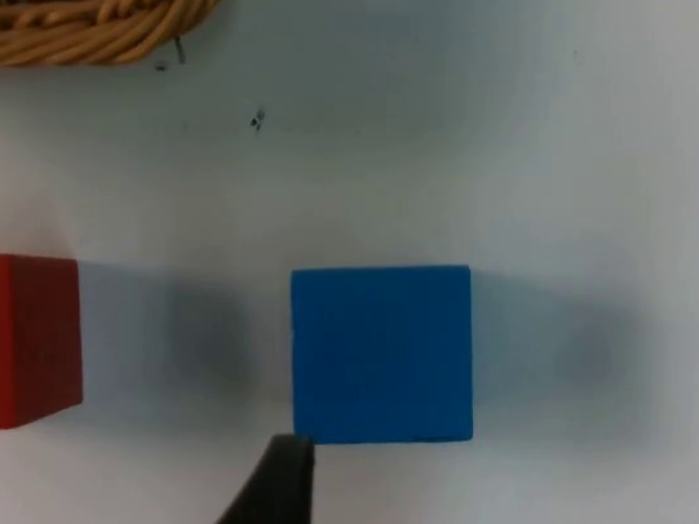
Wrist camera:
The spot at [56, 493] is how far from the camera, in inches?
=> Approx. 10.6 inches.
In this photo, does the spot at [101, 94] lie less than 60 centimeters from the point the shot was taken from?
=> Yes.
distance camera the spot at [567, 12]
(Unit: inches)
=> Approx. 10.5 inches.
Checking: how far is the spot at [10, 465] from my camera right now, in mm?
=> Approx. 270 millimeters.
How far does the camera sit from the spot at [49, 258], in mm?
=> Approx. 250 millimeters.
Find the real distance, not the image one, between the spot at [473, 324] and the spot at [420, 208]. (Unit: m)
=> Approx. 0.043 meters.
